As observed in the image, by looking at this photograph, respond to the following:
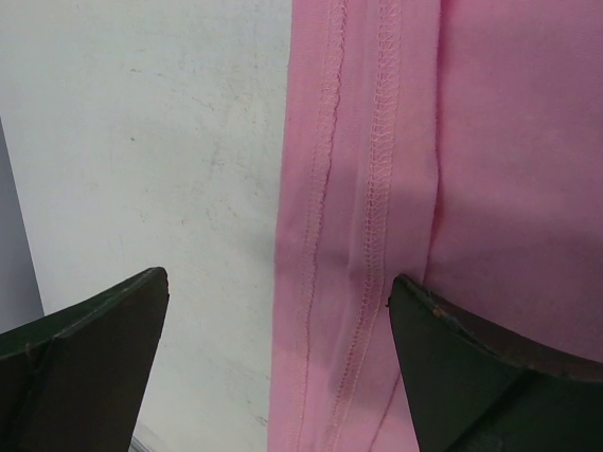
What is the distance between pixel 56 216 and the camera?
0.321 meters

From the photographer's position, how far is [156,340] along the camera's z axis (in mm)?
138

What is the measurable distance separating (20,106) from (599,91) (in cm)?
34.8

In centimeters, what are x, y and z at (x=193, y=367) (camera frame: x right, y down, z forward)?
(-6.9, 9.1, 26.3)

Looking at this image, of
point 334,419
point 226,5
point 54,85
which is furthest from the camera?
point 54,85

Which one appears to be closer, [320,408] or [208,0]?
[208,0]

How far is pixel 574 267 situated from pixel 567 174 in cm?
2.6

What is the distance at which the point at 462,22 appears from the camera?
0.381 feet

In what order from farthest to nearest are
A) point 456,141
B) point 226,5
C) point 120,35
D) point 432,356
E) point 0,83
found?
point 0,83, point 120,35, point 226,5, point 456,141, point 432,356

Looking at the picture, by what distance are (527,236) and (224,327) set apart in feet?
0.530

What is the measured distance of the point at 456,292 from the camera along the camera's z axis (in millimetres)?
139

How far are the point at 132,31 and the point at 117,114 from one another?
49 mm

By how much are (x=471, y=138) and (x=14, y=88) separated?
0.322 metres

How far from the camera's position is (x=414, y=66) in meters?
0.125

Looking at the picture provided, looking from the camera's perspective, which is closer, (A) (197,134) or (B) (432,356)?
(B) (432,356)

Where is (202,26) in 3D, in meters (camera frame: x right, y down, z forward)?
(-0.041, -0.083, 0.173)

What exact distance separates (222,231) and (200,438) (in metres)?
0.172

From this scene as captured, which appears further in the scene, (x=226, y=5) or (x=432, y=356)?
(x=226, y=5)

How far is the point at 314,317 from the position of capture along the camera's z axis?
180 mm

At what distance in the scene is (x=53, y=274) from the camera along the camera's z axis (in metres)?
0.365

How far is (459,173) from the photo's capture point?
128 millimetres

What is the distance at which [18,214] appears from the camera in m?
0.404

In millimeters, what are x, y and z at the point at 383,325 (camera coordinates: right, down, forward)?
(31, 38, 158)
